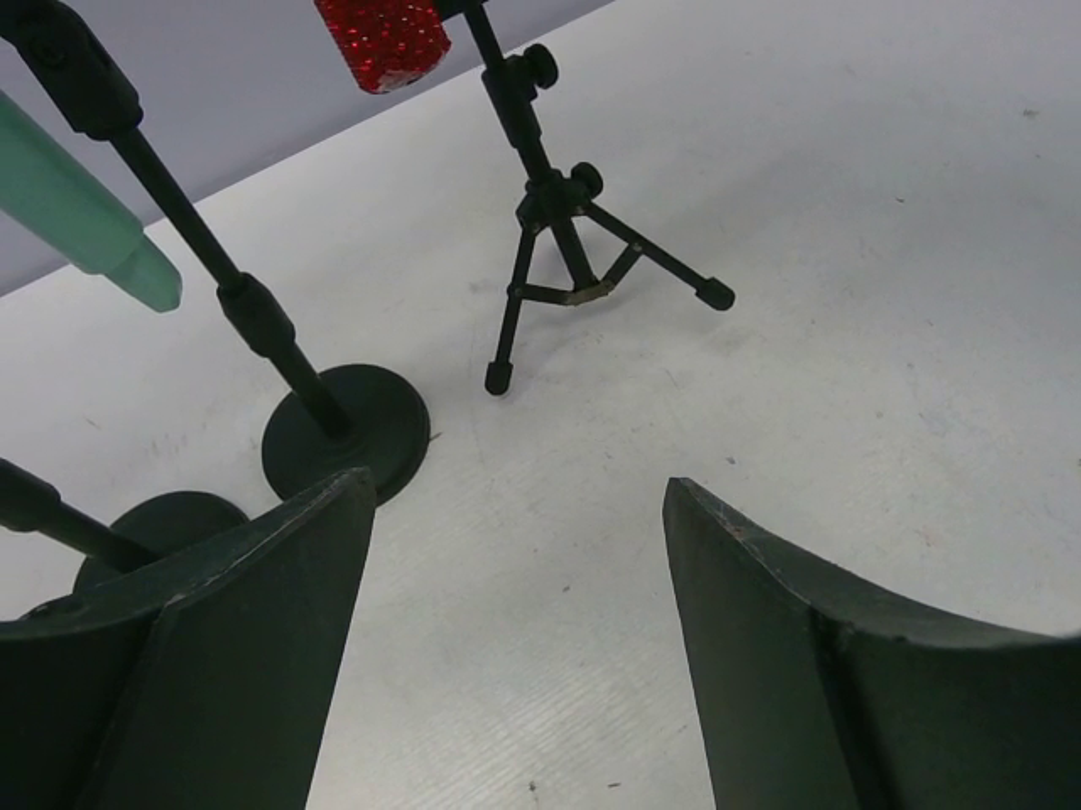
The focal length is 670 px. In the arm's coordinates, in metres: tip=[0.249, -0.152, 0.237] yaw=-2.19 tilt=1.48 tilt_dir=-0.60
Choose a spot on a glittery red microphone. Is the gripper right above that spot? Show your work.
Glittery red microphone: at (392, 41)
Going straight down, the gripper lands at: (584, 694)
Gap right in the picture ≈ -0.050 m
Gap up in the picture ≈ 0.180 m
Picture right, in the arm's axes = (cos(yaw), sin(yaw)) = (cos(-2.19), sin(-2.19)) = (-0.580, -0.814)
Picture up, in the arm's axes = (-sin(yaw), cos(yaw)) = (0.814, -0.580)
Move = gap right × picture right + gap up × picture up = -0.050 × (-0.580, -0.814) + 0.180 × (0.814, -0.580) = (0.176, -0.064) m
Goal = tip + move = (0.249, -0.152) + (0.176, -0.064) = (0.425, -0.216) m
Distance to move = √(0.176² + (-0.064)²) = 0.187 m
Lined up (within 0.02 m)? 0.187 ≥ 0.02, so no
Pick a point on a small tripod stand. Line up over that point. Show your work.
Small tripod stand: at (558, 198)
Going straight down, the gripper lands at: (584, 694)
Gap right in the picture ≈ -0.002 m
Gap up in the picture ≈ 0.241 m
Picture right, in the arm's axes = (cos(yaw), sin(yaw)) = (cos(-2.19), sin(-2.19)) = (-0.580, -0.814)
Picture up, in the arm's axes = (-sin(yaw), cos(yaw)) = (0.814, -0.580)
Move = gap right × picture right + gap up × picture up = -0.002 × (-0.580, -0.814) + 0.241 × (0.814, -0.580) = (0.197, -0.138) m
Goal = tip + move = (0.249, -0.152) + (0.197, -0.138) = (0.446, -0.290) m
Distance to move = √(0.197² + (-0.138)²) = 0.241 m
Lined up before the move (within 0.02 m)? 0.241 ≥ 0.02, so no
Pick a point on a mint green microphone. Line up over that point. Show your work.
Mint green microphone: at (51, 194)
Going straight down, the gripper lands at: (584, 694)
Gap right in the picture ≈ -0.179 m
Gap up in the picture ≈ 0.130 m
Picture right, in the arm's axes = (cos(yaw), sin(yaw)) = (cos(-2.19), sin(-2.19)) = (-0.580, -0.814)
Picture up, in the arm's axes = (-sin(yaw), cos(yaw)) = (0.814, -0.580)
Move = gap right × picture right + gap up × picture up = -0.179 × (-0.580, -0.814) + 0.130 × (0.814, -0.580) = (0.210, 0.070) m
Goal = tip + move = (0.249, -0.152) + (0.210, 0.070) = (0.459, -0.082) m
Distance to move = √(0.210² + 0.070²) = 0.221 m
Lined up before the move (within 0.02 m)? 0.221 ≥ 0.02, so no
